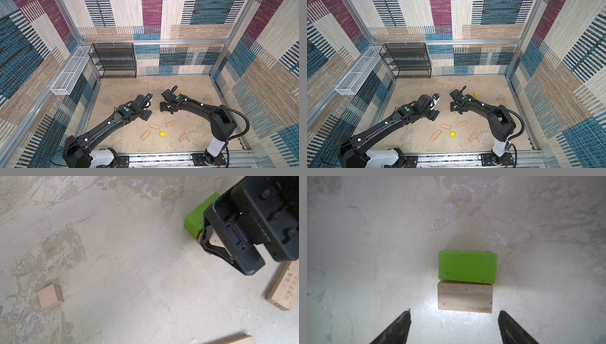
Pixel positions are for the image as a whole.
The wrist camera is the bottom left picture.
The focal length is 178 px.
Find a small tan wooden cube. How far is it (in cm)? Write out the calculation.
Location: (49, 296)
Edges: (46, 286), (53, 307)
Size in pixels = √((53 − 46)² + (307 − 286)²) = 22 px
Real size ≈ 3.4 cm
Depth = focal length × real size ÷ size in pixels = 178 × 3.4 ÷ 22 = 27.5 cm
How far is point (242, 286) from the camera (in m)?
0.257
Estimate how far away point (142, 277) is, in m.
0.286
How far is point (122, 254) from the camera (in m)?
0.302
